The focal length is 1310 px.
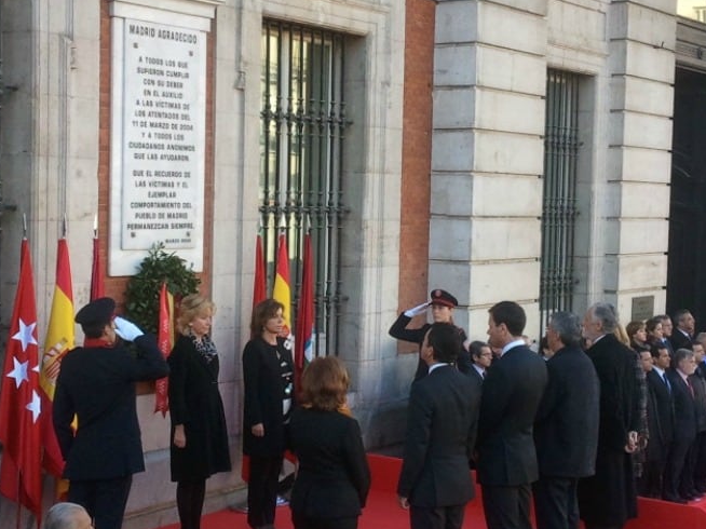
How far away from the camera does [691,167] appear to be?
1957cm

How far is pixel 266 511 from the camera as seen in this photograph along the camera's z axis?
9637mm

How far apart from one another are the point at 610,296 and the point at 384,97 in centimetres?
479

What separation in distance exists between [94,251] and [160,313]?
0.77 metres

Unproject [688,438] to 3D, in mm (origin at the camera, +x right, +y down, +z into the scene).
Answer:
(3033, 1578, 11825)

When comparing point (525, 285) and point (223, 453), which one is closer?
point (223, 453)

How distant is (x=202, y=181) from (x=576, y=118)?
21.8 feet

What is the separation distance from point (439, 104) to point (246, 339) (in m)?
3.54

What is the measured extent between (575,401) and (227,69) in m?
3.86

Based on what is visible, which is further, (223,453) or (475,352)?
(475,352)

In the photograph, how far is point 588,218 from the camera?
607 inches

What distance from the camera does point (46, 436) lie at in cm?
860

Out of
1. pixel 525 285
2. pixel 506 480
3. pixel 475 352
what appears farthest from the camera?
pixel 525 285

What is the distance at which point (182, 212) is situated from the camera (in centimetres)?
1002

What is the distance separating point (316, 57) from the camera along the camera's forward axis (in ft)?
38.8

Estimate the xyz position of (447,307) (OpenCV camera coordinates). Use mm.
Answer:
(813, 367, 11249)

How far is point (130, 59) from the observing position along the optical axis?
31.0ft

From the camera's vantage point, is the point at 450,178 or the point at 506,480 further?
the point at 450,178

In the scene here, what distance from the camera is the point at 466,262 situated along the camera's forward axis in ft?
41.9

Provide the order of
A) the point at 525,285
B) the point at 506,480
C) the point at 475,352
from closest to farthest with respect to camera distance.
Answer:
the point at 506,480
the point at 475,352
the point at 525,285

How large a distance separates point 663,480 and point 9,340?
6301mm

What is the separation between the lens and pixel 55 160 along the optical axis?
350 inches

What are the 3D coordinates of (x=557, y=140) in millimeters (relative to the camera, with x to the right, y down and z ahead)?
(2368, -1431, 15136)
